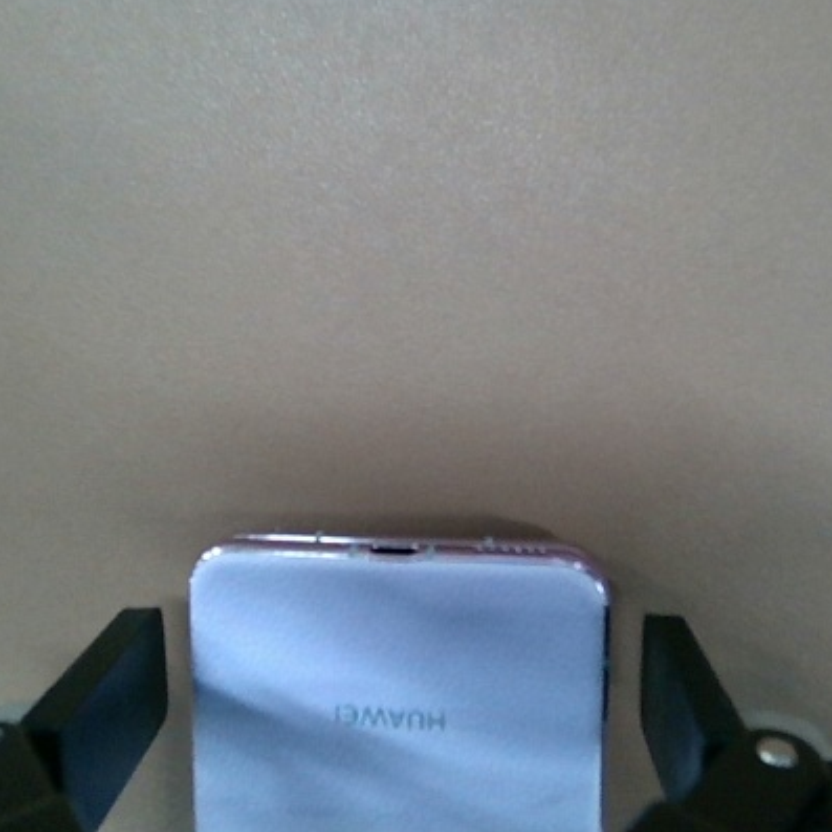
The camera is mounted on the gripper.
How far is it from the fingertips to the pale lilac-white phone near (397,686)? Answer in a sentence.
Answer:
The pale lilac-white phone near (397,686) is 3.0 cm away.
